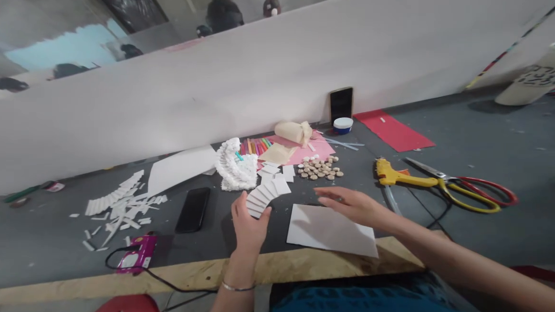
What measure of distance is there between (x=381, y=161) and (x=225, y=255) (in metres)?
0.512

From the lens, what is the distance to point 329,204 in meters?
0.292

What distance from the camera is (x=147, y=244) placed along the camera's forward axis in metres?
0.357

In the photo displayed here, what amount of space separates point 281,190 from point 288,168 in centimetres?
15.4

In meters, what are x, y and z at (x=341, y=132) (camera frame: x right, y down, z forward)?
(0.231, -0.112, 0.593)

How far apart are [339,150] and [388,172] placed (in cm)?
16.2

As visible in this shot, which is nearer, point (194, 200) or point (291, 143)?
point (194, 200)

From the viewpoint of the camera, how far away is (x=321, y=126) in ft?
2.117

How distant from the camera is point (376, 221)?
250mm

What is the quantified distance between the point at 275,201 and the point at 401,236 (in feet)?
0.881

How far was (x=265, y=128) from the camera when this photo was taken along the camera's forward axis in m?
0.658

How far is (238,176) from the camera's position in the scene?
46.8 cm

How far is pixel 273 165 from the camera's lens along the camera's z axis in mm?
512

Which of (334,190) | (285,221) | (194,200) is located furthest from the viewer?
(194,200)

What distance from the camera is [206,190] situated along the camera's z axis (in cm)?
48.7

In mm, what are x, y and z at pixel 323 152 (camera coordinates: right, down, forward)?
(155, -15, 535)

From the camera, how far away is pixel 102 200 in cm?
50.6

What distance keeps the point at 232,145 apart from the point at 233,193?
0.200 meters

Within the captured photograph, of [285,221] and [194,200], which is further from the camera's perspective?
[194,200]

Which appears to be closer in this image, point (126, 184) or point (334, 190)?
point (334, 190)

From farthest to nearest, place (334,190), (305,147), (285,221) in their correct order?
1. (305,147)
2. (285,221)
3. (334,190)

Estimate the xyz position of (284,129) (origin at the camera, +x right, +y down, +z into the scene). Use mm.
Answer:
(25, -124, 571)

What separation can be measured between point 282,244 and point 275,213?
0.090 meters
